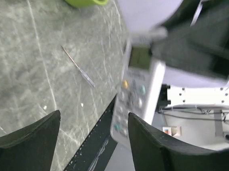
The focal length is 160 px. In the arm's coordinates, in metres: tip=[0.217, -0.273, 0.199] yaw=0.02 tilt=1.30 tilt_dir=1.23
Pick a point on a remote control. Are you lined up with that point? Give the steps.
Remote control: pixel (135, 93)
Going straight down, the gripper lands at: (10, 123)
Gap right in the picture ≈ 0.033 m
Gap up in the picture ≈ 0.024 m
Picture right, in the arm's axes = (cos(yaw), sin(yaw)) = (cos(0.02), sin(0.02)) = (1.000, 0.020)
Picture up, in the arm's axes = (-sin(yaw), cos(yaw)) = (-0.020, 1.000)
Move = gap right * picture right + gap up * picture up = 0.033 * (1.000, 0.020) + 0.024 * (-0.020, 1.000) = (0.033, 0.025) m
New position = tip + move = (0.217, -0.273) + (0.033, 0.025) = (0.250, -0.248) m
Length of the move = sqrt(0.033^2 + 0.025^2) = 0.041 m
Lined up (within 0.02 m)? 0.041 >= 0.02, so no
